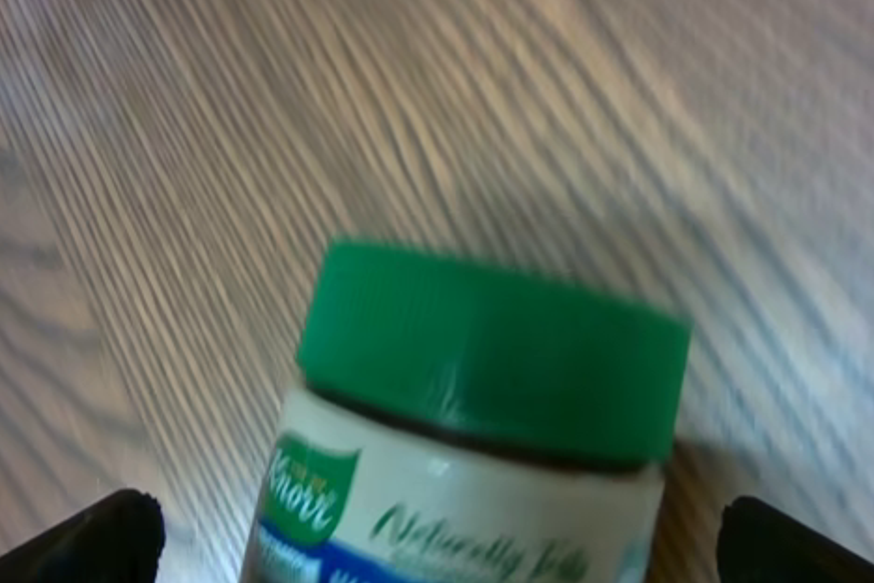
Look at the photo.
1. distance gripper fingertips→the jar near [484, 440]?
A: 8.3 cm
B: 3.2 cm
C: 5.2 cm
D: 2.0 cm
D
